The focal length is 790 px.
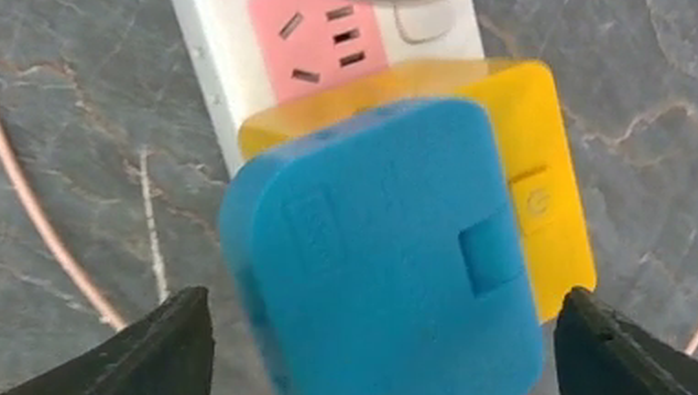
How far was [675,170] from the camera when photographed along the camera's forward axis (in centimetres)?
31.0

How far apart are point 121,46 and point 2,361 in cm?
9.3

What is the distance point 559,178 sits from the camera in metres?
0.174

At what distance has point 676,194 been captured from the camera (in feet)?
1.023

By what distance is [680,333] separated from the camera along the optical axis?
325mm

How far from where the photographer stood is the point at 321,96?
20.7 cm

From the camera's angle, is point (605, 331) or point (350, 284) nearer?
point (605, 331)

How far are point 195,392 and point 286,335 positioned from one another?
0.018 meters

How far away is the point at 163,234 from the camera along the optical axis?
0.234 m

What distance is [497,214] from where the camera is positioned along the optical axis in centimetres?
15.2

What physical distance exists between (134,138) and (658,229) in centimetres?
20.5

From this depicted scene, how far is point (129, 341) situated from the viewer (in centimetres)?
11.5

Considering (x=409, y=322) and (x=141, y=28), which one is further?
(x=141, y=28)

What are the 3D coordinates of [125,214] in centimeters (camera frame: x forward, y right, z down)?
(22.9, -6.3, 0.5)

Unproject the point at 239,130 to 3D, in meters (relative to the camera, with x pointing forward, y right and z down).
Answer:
(0.208, -0.028, -0.017)

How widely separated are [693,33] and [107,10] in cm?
21.7

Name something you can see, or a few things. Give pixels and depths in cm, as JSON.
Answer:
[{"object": "yellow socket cube", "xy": [545, 183], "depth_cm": 17.2}, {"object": "blue plug", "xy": [370, 229], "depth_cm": 13.8}]
